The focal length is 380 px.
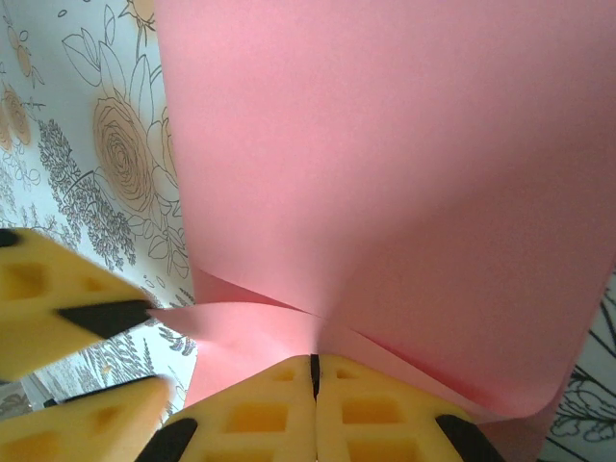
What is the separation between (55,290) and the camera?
94 millimetres

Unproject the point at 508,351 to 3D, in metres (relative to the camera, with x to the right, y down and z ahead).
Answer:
(0.033, 0.020, 0.062)

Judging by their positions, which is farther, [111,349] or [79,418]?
[111,349]

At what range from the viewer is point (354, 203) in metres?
0.072

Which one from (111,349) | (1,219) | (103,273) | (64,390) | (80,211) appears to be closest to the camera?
(103,273)

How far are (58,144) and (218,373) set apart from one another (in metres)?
0.122

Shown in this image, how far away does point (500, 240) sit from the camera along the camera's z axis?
57 mm

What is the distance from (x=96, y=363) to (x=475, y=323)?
259 mm

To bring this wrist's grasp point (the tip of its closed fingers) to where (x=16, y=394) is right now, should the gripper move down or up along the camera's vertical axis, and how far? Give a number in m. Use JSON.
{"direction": "down", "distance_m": 0.237}

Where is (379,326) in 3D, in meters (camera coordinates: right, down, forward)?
(0.014, 0.020, 0.078)

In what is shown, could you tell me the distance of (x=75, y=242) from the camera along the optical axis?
0.191 m

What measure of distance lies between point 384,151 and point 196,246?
6.9cm

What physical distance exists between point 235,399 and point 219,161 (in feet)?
0.177

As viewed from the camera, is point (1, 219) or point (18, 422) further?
point (1, 219)

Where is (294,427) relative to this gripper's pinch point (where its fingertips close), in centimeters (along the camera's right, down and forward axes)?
(-0.4, -0.4, -3.3)

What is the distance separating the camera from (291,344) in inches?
3.82

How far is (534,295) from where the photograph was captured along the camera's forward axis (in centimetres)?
5.7

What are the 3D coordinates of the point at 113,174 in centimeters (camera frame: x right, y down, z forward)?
(-7.2, -2.0, 13.6)

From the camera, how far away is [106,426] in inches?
3.31

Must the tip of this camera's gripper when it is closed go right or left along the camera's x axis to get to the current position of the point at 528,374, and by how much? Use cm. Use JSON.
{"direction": "right", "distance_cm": 3.5}

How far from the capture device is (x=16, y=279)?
0.313 ft

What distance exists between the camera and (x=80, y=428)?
8.2 centimetres

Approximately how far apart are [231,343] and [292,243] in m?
0.048

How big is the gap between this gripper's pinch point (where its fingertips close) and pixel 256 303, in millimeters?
24

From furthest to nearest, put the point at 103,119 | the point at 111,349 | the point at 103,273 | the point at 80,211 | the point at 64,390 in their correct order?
the point at 64,390, the point at 111,349, the point at 80,211, the point at 103,119, the point at 103,273

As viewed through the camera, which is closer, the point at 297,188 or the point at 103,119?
the point at 297,188

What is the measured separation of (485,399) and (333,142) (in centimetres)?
5.5
